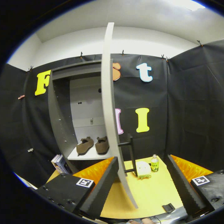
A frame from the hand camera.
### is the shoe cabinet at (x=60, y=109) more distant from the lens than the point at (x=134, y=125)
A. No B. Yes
A

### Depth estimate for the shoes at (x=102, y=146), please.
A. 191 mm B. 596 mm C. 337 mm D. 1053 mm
B

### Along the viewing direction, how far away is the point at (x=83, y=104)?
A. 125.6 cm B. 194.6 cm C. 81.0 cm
C

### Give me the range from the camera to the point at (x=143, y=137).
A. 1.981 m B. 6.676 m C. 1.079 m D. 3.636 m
C

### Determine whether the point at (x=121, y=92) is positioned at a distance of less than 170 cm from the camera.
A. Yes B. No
A

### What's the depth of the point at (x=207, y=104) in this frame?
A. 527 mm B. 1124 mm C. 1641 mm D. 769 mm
A

